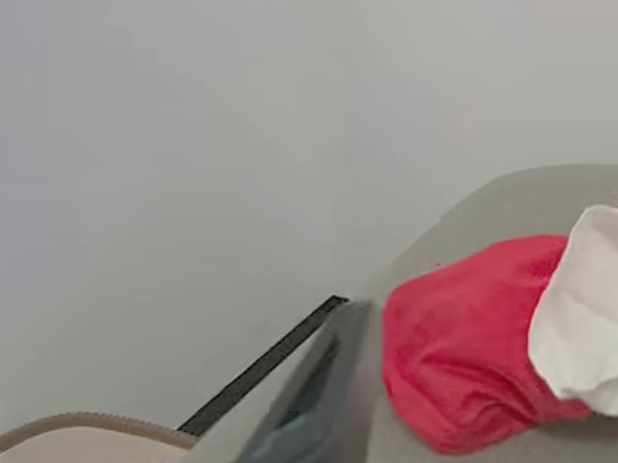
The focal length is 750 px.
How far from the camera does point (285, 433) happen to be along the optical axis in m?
0.084

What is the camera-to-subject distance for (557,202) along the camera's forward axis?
502mm

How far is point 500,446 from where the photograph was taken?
317 millimetres

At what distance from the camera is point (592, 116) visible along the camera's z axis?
693 millimetres

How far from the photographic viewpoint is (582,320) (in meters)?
0.286

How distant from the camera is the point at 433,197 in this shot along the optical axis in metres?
0.896

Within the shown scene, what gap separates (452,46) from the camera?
76.0cm

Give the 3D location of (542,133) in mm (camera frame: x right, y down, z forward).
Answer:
(231, -101, 742)

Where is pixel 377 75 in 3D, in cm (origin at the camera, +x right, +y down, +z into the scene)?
(7.3, -17.4, 84.8)

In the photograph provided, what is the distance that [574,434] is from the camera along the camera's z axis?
1.009 ft

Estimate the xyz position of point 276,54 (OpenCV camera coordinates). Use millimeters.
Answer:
(-37, -208, 920)

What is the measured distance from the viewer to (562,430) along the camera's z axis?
1.026ft
